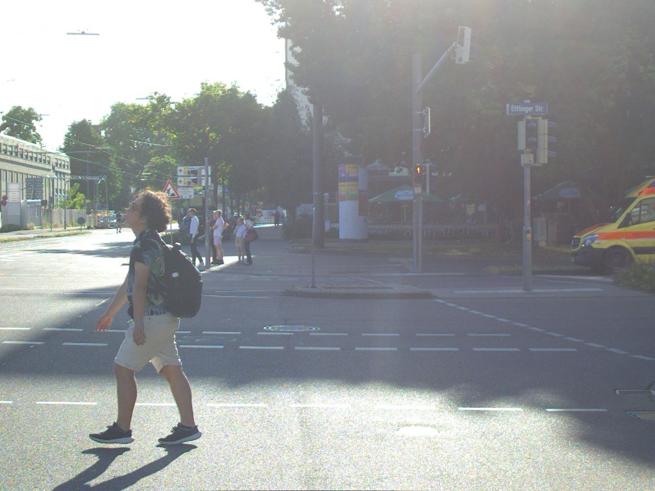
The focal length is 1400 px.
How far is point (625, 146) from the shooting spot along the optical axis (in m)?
46.7

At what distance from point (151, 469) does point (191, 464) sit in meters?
0.32

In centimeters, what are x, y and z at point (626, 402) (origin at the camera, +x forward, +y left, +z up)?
(1235, -262, -137)

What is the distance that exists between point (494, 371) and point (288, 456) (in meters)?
5.69

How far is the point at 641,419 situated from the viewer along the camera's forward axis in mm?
11434

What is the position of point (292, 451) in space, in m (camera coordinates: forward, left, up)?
(9.45, 0.24, -1.38)

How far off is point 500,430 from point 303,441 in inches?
66.4

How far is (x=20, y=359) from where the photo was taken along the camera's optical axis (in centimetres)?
1493

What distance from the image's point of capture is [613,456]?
9529 mm

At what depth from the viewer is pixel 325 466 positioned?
895 cm

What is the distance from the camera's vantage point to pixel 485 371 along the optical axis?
14.7 meters

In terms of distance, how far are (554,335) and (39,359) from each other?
22.8 ft

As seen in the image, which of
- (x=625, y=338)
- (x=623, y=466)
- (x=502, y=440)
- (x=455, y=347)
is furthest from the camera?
(x=625, y=338)

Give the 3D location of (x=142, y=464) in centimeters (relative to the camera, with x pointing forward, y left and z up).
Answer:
(890, 118, -138)

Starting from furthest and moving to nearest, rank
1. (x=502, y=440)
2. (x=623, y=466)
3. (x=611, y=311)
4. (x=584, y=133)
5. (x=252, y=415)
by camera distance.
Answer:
(x=584, y=133), (x=611, y=311), (x=252, y=415), (x=502, y=440), (x=623, y=466)

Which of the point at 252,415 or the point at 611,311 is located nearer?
the point at 252,415

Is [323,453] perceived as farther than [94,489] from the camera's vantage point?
Yes

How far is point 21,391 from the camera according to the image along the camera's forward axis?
485 inches

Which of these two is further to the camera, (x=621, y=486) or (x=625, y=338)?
(x=625, y=338)

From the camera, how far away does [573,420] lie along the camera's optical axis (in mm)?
11304

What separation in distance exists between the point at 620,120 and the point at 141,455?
3892 cm

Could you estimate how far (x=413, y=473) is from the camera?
883cm

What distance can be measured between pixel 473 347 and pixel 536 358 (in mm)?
1203
